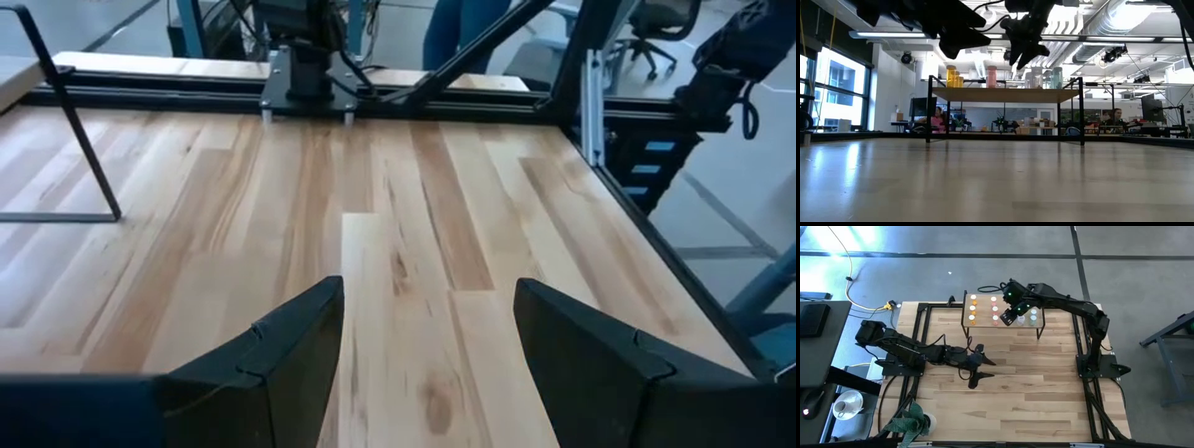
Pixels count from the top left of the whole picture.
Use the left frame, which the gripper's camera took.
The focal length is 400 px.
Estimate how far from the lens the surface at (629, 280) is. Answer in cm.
Approx. 37.0 centimetres

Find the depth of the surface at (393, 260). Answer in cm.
Approx. 36.3 centimetres

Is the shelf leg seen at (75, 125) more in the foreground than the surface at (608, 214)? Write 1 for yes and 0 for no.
1

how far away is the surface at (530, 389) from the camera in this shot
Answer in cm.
Approx. 28.4 centimetres

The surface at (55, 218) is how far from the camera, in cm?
Approx. 35.8 centimetres

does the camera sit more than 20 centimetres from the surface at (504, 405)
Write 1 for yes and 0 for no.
1

